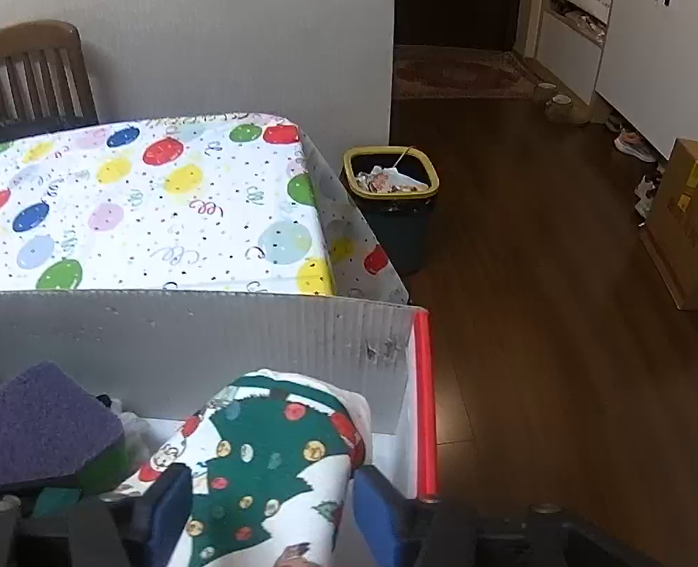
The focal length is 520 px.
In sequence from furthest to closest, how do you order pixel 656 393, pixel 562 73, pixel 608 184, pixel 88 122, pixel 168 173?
pixel 562 73
pixel 608 184
pixel 656 393
pixel 88 122
pixel 168 173

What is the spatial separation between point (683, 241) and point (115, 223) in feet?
5.156

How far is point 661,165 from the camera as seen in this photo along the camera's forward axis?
1.828 metres

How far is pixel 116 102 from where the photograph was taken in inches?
46.24

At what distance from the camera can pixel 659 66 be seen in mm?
1657

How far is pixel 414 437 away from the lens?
0.180 m

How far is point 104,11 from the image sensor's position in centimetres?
100.7

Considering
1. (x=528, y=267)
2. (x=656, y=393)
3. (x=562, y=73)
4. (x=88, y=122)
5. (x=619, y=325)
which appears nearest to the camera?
(x=88, y=122)

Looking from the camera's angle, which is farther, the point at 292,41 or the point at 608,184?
the point at 608,184

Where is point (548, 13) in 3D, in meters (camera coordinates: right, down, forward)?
(1.100, -1.463, 2.399)

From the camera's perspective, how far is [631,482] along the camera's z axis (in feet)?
3.344

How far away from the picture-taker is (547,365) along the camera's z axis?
1247mm

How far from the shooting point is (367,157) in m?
1.377

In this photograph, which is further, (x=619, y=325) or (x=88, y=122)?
(x=619, y=325)

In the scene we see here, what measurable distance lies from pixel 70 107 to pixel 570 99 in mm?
2117

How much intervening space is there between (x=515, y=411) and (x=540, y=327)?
28.7 cm

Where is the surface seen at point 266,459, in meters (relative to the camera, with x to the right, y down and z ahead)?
(-0.024, 0.053, 0.152)

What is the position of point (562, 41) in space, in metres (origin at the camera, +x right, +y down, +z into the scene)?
(1.118, -1.261, 2.327)

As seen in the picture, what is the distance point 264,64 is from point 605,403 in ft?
3.834

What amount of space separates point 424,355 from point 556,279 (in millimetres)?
1405

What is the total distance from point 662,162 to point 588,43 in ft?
2.302

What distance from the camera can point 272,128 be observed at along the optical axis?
0.541m
